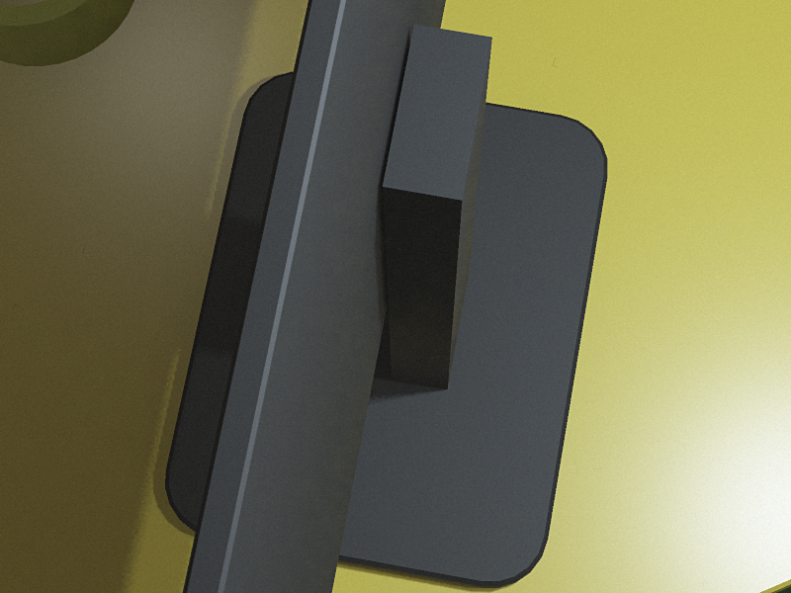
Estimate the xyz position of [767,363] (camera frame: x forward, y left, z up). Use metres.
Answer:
(0.869, -0.167, -0.030)

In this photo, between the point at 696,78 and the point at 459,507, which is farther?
the point at 696,78

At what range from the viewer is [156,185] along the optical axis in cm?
89.4

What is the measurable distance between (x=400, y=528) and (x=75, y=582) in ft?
0.473

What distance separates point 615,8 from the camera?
915 mm

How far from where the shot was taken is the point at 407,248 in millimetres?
658

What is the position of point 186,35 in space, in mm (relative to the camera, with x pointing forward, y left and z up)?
(914, 99, 123)

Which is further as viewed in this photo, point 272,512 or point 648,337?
point 648,337

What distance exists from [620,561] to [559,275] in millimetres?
130

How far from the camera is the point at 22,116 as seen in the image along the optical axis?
904 mm

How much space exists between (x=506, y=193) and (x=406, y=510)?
0.152 meters

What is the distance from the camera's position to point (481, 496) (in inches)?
33.26

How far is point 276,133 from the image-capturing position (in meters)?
0.890

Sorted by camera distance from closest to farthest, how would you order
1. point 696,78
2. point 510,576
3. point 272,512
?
point 272,512
point 510,576
point 696,78

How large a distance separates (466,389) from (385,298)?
0.135 m

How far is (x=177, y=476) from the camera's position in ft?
2.783

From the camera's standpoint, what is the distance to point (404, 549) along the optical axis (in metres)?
0.839

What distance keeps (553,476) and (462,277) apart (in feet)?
0.412

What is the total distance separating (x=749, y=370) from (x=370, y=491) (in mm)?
179

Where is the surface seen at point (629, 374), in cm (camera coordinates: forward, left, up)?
(86.9, -10.5, -3.5)

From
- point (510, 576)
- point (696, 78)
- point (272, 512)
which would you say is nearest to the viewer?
point (272, 512)

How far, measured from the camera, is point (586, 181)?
2.895ft
